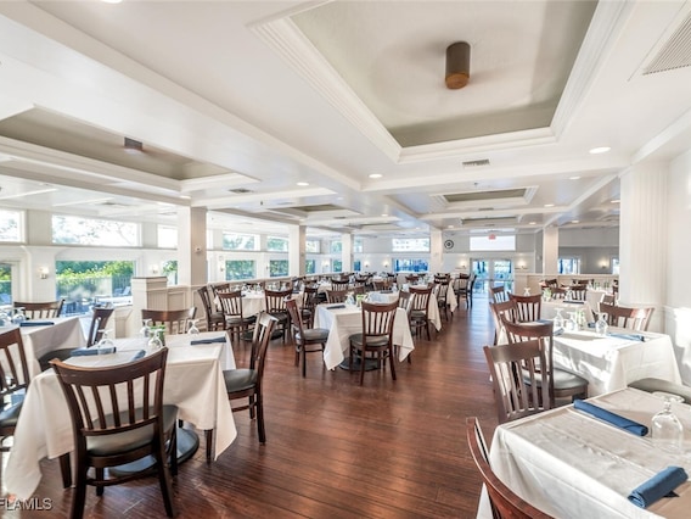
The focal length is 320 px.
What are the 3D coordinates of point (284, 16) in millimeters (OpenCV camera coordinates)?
(-331, -1324, 1739)

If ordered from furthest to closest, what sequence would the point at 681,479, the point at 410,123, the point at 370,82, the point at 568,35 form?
the point at 410,123
the point at 370,82
the point at 568,35
the point at 681,479

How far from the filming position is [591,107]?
254 centimetres

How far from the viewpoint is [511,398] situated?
6.64 feet

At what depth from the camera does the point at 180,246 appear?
7074 mm

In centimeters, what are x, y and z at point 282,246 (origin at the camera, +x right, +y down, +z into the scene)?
(-324, -68, 1672)

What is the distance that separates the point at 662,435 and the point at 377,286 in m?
6.50

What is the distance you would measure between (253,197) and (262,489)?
5260 millimetres

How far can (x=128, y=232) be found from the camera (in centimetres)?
1046

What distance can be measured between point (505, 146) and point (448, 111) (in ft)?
2.66

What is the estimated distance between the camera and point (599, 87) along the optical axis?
223 cm

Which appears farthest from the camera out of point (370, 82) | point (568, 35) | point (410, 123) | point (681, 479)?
point (410, 123)

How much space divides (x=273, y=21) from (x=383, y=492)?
2.91 m

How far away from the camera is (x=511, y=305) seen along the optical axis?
388 cm

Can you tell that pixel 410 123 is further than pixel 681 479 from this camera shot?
Yes

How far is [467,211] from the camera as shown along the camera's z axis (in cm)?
794

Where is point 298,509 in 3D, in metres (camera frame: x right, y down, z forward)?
(-0.27, 1.49, 1.90)

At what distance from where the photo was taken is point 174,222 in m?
11.1

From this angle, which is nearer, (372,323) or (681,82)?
(681,82)

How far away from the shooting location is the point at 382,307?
3.69 metres

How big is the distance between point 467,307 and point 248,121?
26.8ft

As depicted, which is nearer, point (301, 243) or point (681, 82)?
point (681, 82)

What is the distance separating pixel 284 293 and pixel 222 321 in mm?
1198
